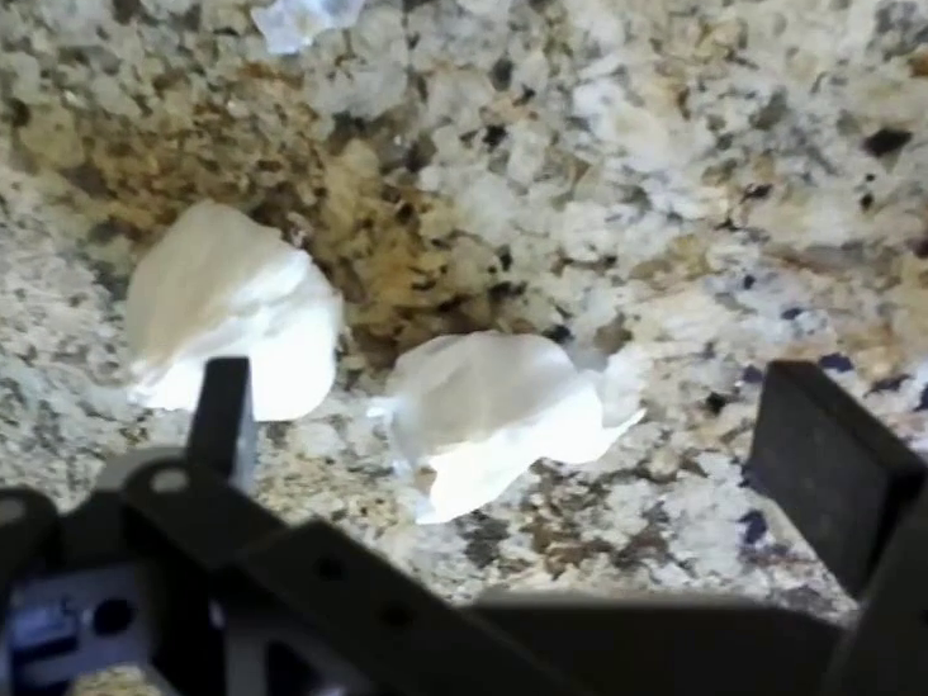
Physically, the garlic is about 3 in in length.
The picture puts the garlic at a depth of 9 in.
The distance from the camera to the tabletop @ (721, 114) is 8 in.
